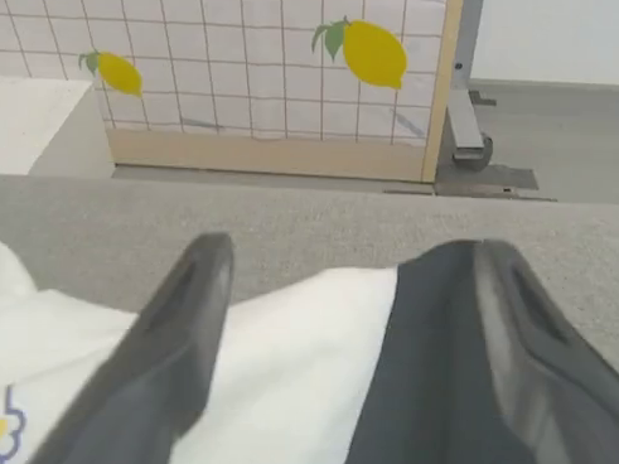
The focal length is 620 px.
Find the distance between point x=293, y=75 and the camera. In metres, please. 0.794 m.
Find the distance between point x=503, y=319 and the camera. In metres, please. 0.088 m.
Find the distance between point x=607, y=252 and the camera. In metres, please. 0.294 m.
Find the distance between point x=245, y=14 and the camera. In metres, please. 0.743 m.
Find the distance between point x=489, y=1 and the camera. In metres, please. 0.877 m.
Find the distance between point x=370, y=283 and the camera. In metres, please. 0.203 m.
